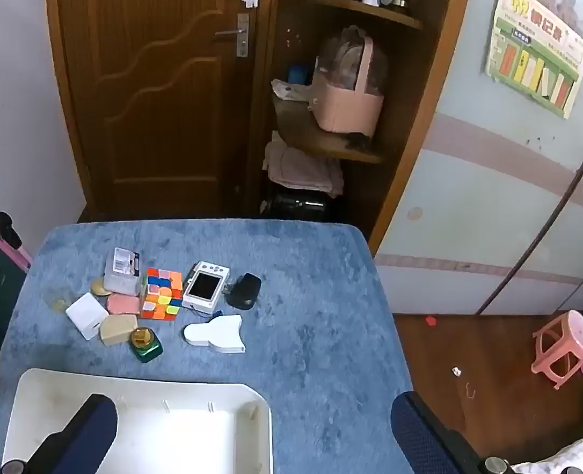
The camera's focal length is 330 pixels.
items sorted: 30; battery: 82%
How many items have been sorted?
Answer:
30 items
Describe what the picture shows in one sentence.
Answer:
A table with a blue-grey top holds a white tray and a group of small objects, including a colourful puzzle cube, in a room with a brown door and a corner shelf behind it.
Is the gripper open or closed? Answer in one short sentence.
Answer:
The gripper is open.
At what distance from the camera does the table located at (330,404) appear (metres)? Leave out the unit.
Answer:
0.411
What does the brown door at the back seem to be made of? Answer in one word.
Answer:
Wood
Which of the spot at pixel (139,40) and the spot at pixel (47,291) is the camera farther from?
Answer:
spot at pixel (139,40)
